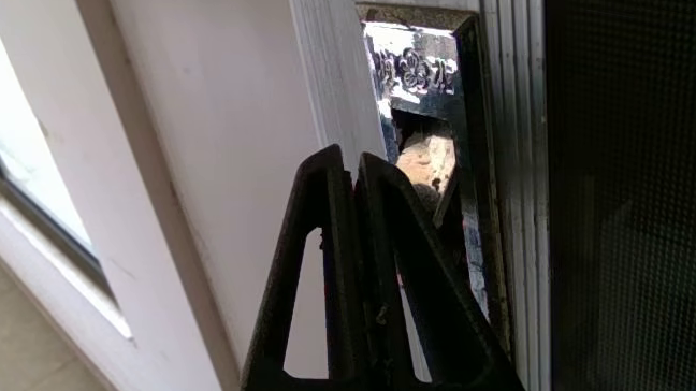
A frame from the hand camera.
**1.4 m: is the spot at (262,167) farther than that from the camera?
[a] Yes
[b] No**
b

**What depth does the camera see the spot at (47,196) at?
[a] 1.68 m
[b] 0.81 m**
a

**whats closer to the camera the spot at (1,292) or the spot at (139,368)
[a] the spot at (139,368)
[b] the spot at (1,292)**
a

**How far away from the viewer does the spot at (194,241) sit?
[a] 1.33 m
[b] 0.62 m
[c] 0.91 m**
c

**Camera-to-spot at (53,230) range?
[a] 1.78 m
[b] 3.20 m
[c] 0.55 m
[d] 0.99 m**
a

**I'd like the distance from the camera to the spot at (70,14).
[a] 0.49 m
[b] 0.76 m**
b

**Give the 3D distance separating the spot at (47,196) and the spot at (70,14).
[a] 1.81 m
[b] 1.03 m
[c] 0.59 m**
b

**How far off is the spot at (1,292) from the spot at (194,241)?
[a] 1.15 m
[b] 1.89 m
[c] 0.42 m
[d] 0.70 m**
b

